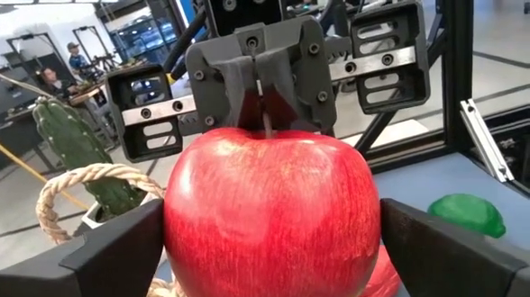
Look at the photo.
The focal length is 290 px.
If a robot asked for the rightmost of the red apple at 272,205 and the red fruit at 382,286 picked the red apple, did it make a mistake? yes
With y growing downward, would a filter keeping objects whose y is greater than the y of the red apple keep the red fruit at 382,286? yes
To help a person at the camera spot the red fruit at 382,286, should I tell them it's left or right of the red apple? right
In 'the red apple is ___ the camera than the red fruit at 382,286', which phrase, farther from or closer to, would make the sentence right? closer to
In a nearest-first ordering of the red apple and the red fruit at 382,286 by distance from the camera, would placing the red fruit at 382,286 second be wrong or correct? correct
